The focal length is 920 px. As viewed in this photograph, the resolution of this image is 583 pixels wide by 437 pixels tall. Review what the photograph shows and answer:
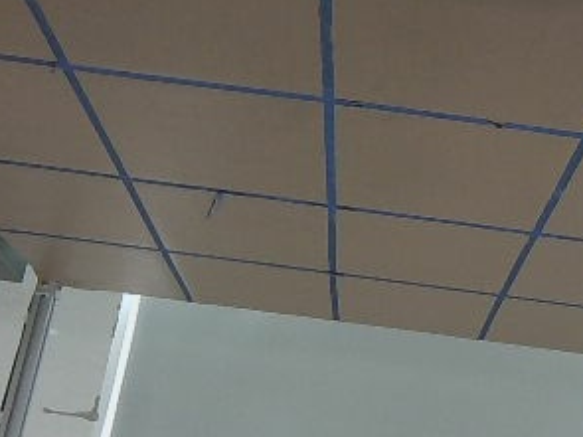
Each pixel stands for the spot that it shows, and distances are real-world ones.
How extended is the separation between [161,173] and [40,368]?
1.903 ft

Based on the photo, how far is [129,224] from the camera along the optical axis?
1234mm

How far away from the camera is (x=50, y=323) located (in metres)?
1.519

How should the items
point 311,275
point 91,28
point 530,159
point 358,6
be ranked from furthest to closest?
point 311,275, point 530,159, point 91,28, point 358,6

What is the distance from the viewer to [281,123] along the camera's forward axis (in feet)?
2.949

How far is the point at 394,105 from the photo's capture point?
834mm

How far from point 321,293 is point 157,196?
1.160ft

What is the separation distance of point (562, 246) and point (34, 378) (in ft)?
2.817

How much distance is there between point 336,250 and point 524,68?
503 mm

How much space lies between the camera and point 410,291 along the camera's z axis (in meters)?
1.305

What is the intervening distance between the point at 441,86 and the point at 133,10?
259 mm

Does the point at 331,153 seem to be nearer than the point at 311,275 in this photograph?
Yes

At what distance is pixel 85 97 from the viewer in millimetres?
921

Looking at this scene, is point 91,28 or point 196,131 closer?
point 91,28

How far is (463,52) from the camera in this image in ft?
2.410

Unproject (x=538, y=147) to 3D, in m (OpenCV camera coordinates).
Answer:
(0.233, -0.068, 0.857)

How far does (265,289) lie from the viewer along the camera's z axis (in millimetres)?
1399

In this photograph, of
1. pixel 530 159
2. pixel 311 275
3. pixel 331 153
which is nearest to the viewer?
pixel 530 159

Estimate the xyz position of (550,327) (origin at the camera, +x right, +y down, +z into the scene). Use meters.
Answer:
(0.393, 0.165, 1.363)

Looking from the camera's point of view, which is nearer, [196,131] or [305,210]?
[196,131]

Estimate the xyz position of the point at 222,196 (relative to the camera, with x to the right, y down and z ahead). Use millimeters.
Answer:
(-79, -25, 1091)

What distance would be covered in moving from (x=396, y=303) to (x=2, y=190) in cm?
56.2

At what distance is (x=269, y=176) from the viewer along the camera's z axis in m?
1.022
